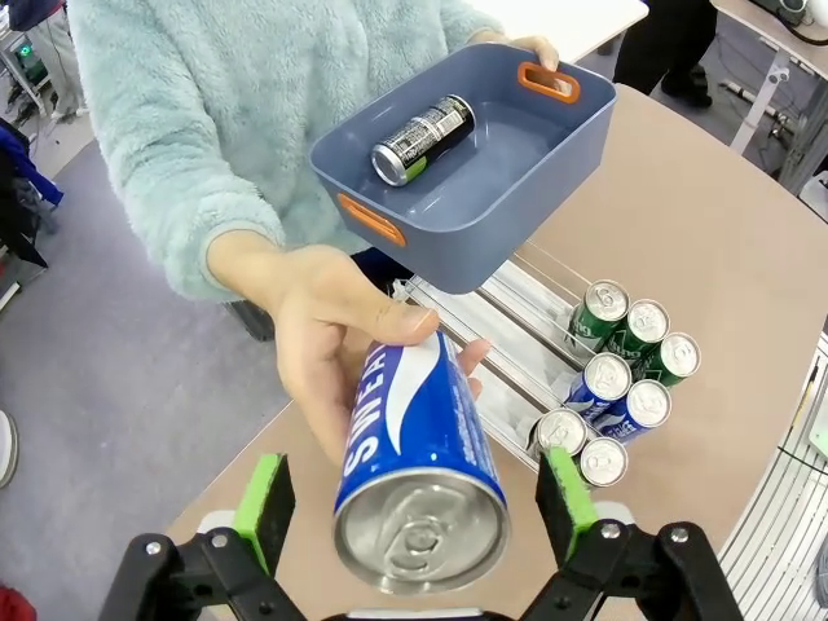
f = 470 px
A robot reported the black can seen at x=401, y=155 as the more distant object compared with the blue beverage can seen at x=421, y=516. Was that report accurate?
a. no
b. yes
b. yes
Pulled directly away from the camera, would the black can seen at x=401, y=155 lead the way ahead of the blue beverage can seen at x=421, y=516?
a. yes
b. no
a. yes
